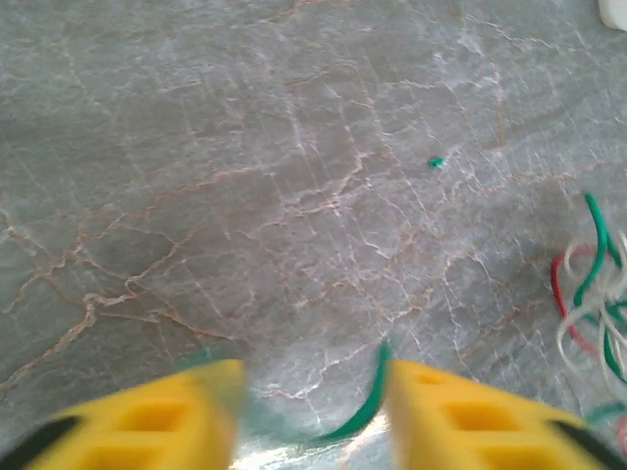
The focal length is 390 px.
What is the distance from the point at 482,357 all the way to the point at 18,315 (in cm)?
17.3

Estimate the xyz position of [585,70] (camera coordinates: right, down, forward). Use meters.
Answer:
(0.150, -0.090, 0.207)

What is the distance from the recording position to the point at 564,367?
188mm

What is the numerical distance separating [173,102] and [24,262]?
0.217 ft

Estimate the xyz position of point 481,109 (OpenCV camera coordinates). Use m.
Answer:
(0.080, -0.059, 0.178)

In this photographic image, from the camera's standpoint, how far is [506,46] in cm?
18.6

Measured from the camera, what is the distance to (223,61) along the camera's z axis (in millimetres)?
134

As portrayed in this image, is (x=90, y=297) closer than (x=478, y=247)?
Yes

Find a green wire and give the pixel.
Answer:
(358, 416)

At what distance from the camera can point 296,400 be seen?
5.38 inches

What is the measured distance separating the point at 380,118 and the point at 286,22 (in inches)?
2.03

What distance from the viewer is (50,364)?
0.362 ft

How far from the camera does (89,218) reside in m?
0.116

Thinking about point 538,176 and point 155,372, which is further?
point 538,176

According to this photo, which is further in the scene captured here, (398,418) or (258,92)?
(258,92)

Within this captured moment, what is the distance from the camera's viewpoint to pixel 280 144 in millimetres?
140

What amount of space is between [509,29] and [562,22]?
0.041 metres

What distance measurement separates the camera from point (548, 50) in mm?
197
